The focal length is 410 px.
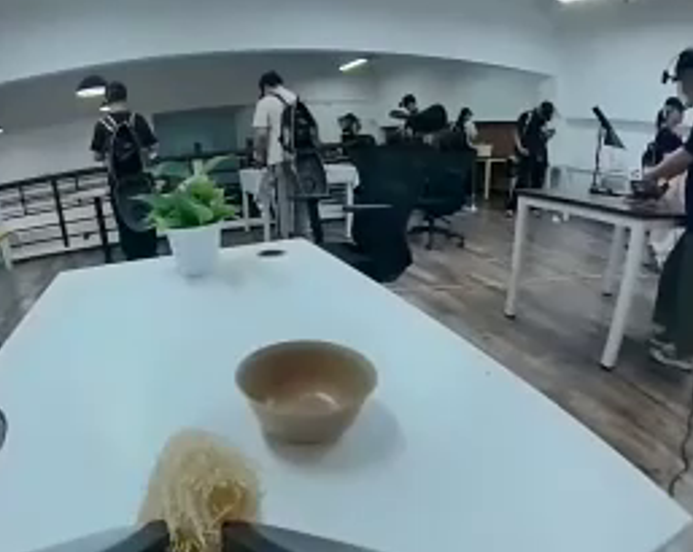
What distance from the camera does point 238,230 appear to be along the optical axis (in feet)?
15.12

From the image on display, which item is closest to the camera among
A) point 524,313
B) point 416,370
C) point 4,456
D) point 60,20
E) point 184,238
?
point 4,456

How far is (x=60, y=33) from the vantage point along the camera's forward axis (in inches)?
122.97

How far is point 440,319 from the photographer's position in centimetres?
243.3

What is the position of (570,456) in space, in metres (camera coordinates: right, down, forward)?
(0.186, 0.136, 0.312)

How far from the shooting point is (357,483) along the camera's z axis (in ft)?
0.92

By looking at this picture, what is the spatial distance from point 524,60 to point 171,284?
5986 millimetres

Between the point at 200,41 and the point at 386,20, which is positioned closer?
the point at 200,41

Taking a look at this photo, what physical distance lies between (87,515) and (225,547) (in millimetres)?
216

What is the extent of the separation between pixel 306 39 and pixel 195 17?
45.71 inches

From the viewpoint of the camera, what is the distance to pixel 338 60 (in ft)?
15.97

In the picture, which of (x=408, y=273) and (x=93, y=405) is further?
(x=408, y=273)

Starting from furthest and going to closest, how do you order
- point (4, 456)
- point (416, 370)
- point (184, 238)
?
point (184, 238)
point (416, 370)
point (4, 456)

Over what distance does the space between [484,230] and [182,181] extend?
4.33 m

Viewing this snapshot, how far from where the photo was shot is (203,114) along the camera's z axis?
4514 mm

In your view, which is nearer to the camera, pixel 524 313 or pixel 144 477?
pixel 144 477

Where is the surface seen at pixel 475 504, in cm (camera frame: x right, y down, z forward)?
(9.7, 15.3, 26.6)

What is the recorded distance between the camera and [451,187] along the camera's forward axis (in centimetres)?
381.5

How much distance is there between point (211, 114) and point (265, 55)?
0.94 m

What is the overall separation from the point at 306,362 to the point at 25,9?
186.37 inches

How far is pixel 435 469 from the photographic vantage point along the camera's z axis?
29.7cm

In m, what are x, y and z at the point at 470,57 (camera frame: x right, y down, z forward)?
(1.598, -2.618, 4.940)

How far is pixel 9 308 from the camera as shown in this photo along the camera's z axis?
7.813ft
